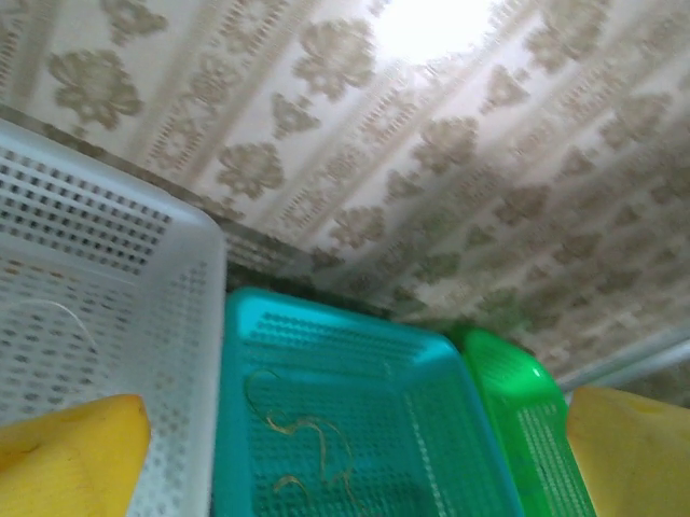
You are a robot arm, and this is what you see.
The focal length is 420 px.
(1) Who's farther from the camera here, the surface at (445, 63) or the surface at (466, 245)?
Solution: the surface at (466, 245)
(2) Who's farther from the camera here, the surface at (102, 95) or the surface at (146, 240)?
Solution: the surface at (146, 240)
(3) Who's farther from the camera here, the surface at (494, 485) or the surface at (174, 260)?
Solution: the surface at (494, 485)
(4) Camera distance of the surface at (447, 77)? Round it.
Solution: 37 cm
